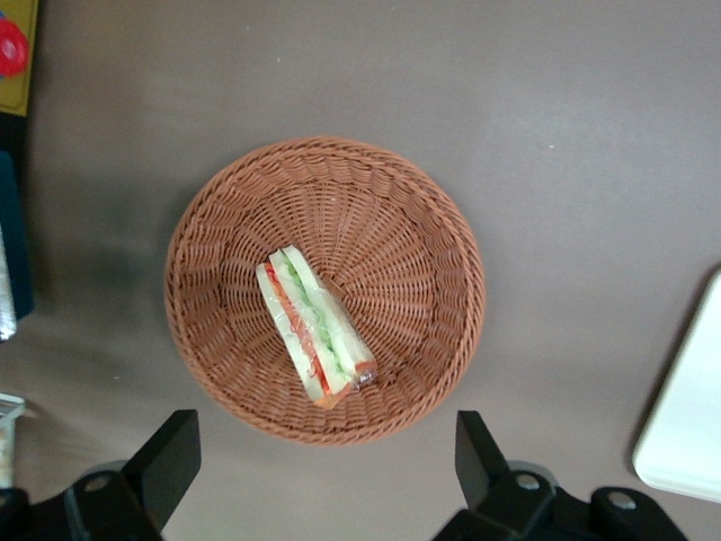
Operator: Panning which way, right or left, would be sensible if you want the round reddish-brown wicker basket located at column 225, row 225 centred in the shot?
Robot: Left.
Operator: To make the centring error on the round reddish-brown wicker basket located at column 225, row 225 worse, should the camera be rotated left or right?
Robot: Right.
